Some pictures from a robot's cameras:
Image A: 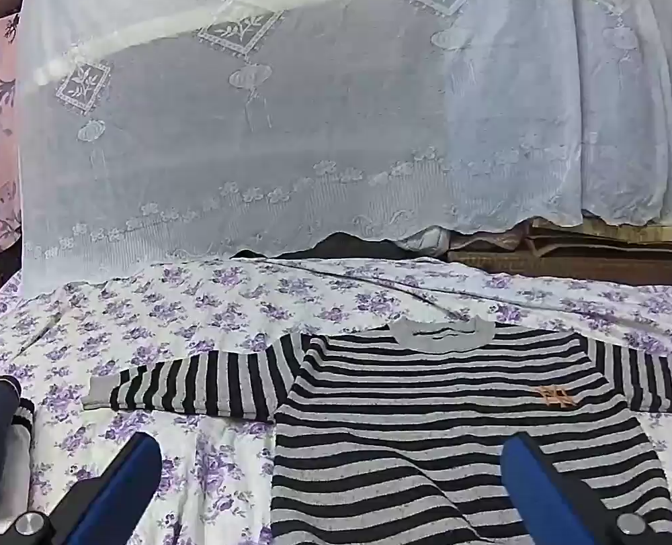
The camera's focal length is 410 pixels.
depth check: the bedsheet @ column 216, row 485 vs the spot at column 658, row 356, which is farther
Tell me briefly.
the spot at column 658, row 356
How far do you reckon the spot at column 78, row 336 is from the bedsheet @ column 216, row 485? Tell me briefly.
Around 50.7 centimeters, point to point.
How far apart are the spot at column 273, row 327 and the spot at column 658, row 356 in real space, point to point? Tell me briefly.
approx 63.0 centimeters
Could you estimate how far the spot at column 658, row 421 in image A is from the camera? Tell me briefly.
Depth: 37.3 centimeters.
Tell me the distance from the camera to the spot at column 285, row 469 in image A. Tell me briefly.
It's 37.4 centimeters away.
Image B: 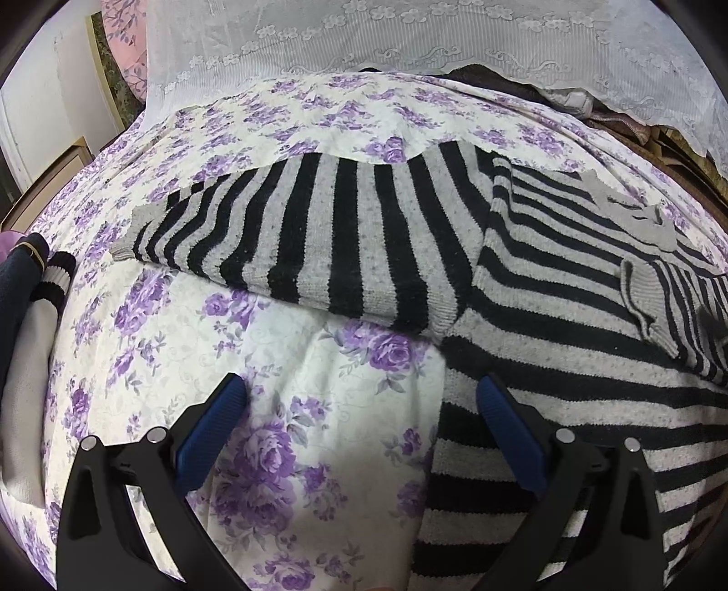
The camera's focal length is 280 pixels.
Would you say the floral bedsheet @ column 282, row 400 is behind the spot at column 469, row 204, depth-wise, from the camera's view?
No
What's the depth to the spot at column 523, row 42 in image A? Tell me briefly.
Somewhere near 70.9 centimeters.
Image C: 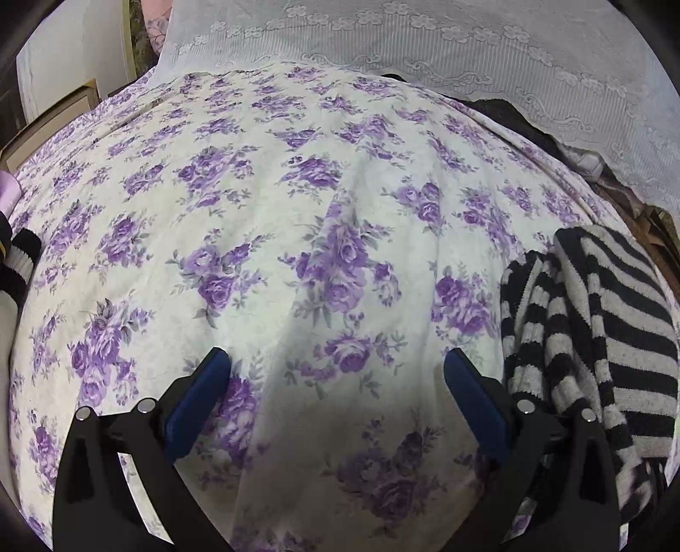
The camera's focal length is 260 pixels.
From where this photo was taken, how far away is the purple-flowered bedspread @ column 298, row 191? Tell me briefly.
I'd say 17.2 centimeters.
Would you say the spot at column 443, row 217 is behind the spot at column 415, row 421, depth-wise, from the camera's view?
Yes
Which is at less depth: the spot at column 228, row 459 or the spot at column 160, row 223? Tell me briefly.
Should be the spot at column 228, row 459.
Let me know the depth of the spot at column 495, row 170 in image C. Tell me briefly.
Maybe 24.5 centimeters.
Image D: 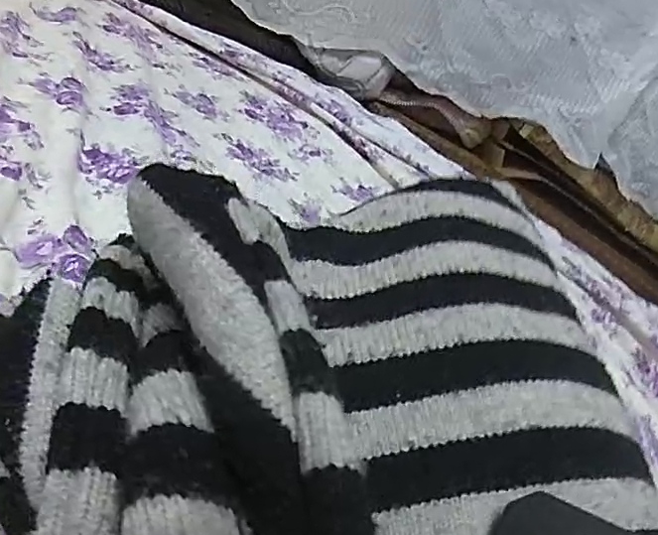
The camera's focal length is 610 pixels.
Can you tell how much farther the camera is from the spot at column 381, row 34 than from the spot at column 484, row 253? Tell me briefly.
The spot at column 381, row 34 is farther by 56.0 centimeters.
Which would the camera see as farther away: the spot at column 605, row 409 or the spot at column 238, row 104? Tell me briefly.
The spot at column 238, row 104, by depth.
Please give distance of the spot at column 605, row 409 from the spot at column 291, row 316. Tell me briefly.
Estimated: 10.1 centimeters.
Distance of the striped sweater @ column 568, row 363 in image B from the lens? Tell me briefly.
Close to 10.7 centimeters.
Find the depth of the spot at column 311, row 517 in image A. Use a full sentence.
The camera is 31.7 centimeters from the spot at column 311, row 517 in image A.
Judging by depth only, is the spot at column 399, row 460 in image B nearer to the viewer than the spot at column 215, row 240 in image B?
Yes
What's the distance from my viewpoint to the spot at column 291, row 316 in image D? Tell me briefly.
11.9 centimeters, roughly.
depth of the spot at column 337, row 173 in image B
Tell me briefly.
That's 18.2 centimeters.
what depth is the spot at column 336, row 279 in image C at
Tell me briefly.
Roughly 13.0 centimeters.
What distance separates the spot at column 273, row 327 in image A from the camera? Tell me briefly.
Somewhere near 66.4 centimeters.
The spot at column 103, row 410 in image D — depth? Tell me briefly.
Roughly 10.1 centimeters.
